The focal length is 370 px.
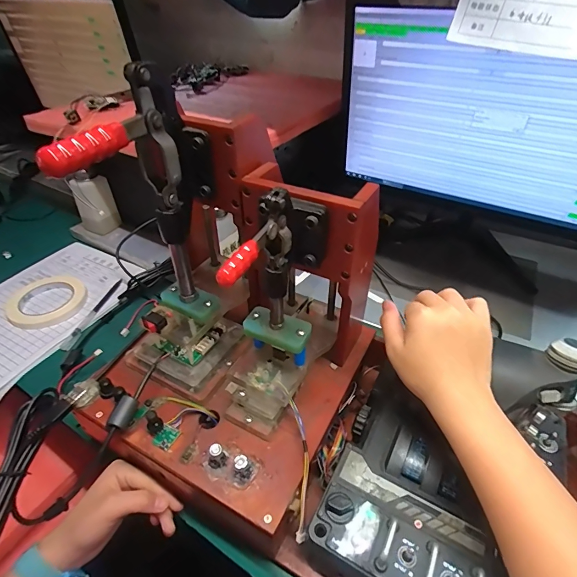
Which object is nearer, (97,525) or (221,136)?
(221,136)

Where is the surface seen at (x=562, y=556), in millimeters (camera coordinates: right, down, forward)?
(167, 164, 225)

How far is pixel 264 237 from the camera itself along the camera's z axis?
0.863 ft

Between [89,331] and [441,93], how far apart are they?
0.634 meters

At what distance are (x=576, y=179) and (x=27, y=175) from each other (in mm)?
1062

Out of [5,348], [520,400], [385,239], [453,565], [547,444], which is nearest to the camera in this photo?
[453,565]

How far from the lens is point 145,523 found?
0.620 metres

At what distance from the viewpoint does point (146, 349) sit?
0.409m

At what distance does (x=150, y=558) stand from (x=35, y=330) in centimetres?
40.9

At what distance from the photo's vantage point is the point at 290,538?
0.341 meters

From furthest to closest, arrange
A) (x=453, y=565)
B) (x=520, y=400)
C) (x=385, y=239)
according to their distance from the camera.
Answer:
(x=385, y=239) → (x=520, y=400) → (x=453, y=565)

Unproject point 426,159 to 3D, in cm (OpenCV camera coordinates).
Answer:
(23.2, -21.6, 61.8)

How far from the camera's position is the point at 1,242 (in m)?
0.714

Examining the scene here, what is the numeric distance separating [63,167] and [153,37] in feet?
2.641

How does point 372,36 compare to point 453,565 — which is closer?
point 453,565

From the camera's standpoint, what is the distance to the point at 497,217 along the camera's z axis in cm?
71.8

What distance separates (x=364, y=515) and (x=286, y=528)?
83 millimetres

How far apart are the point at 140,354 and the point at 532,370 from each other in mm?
386

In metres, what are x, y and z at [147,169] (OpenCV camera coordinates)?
(-0.115, -0.097, 0.300)

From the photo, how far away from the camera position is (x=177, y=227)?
0.332 metres

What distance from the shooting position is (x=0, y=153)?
0.937 meters

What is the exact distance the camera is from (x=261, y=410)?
0.352 metres

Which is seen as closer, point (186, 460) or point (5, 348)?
point (186, 460)
